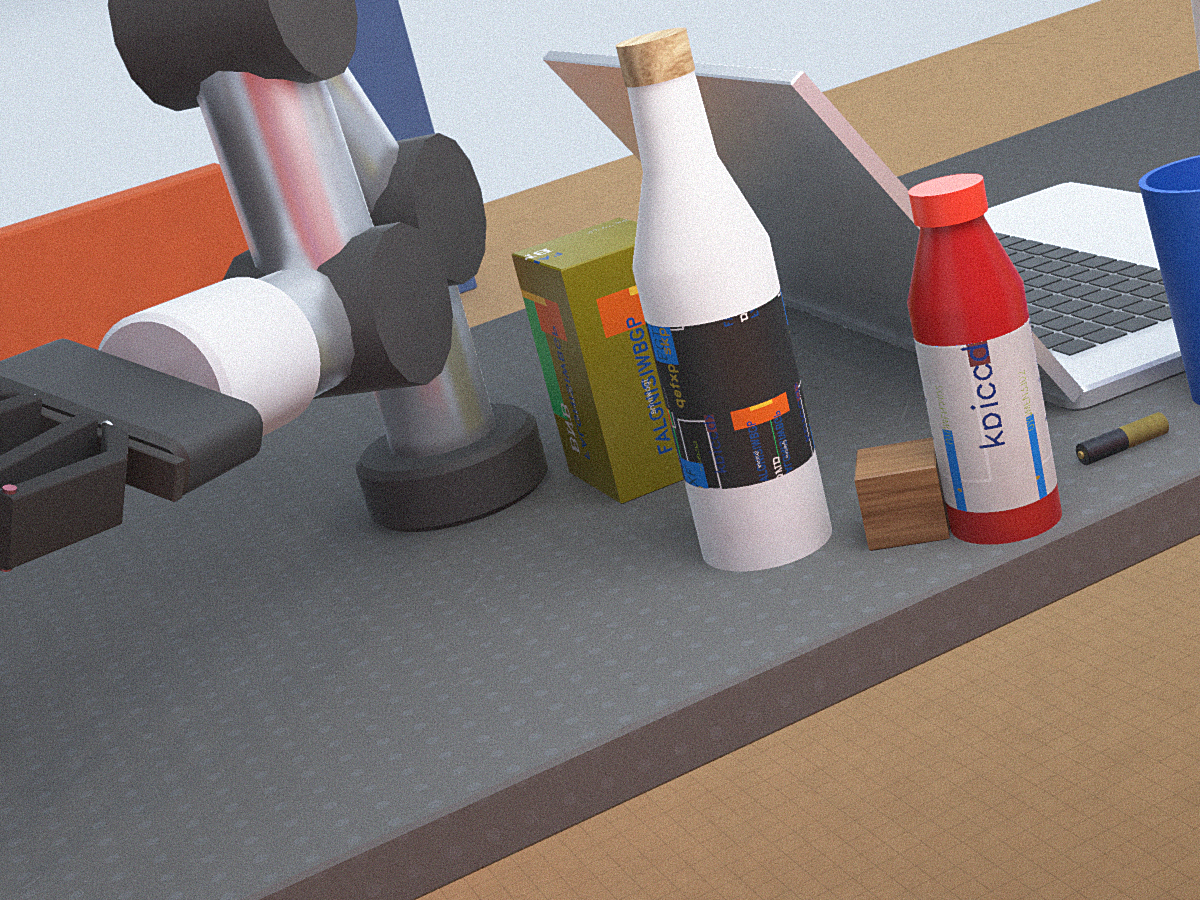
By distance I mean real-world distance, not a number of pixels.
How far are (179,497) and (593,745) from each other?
18.0 centimetres

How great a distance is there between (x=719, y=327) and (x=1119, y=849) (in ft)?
3.567

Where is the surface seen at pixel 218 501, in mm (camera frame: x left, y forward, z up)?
(229, 1047, -31)

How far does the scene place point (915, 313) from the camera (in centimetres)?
71.2

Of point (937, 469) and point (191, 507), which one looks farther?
point (191, 507)

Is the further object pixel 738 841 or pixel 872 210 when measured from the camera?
pixel 738 841

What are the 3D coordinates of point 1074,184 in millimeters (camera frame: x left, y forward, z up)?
(-329, 1208, 184)

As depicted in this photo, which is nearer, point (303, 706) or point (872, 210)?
point (303, 706)

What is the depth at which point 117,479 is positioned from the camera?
622mm

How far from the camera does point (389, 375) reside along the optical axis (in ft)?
2.640

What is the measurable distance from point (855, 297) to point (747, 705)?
372mm

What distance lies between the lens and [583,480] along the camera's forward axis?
92.3cm

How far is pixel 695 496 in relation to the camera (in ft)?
2.524

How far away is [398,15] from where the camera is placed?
13.818 feet

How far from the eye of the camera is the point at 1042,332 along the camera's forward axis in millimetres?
929

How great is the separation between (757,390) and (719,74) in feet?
0.575

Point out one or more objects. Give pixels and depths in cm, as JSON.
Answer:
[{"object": "block", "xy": [901, 494], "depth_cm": 74.2}, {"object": "battery", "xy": [1122, 438], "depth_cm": 78.4}]

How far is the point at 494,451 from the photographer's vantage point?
0.903m
